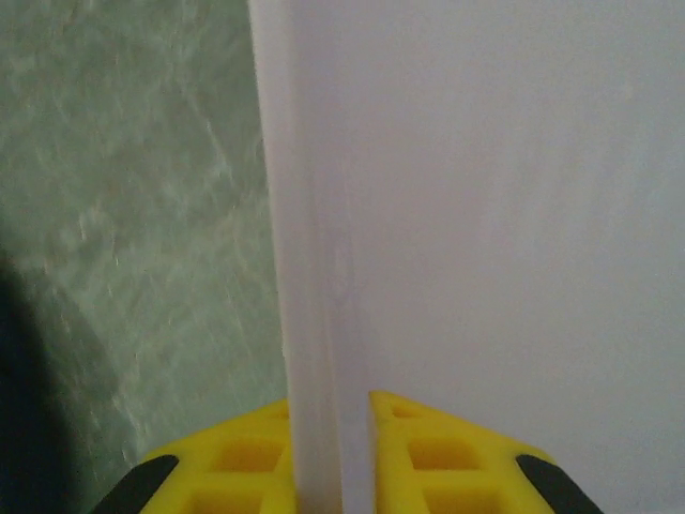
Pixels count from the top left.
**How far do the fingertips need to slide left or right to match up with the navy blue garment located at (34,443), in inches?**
5.8 in to the left

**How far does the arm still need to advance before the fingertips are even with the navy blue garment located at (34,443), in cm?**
Roughly 6.8 cm

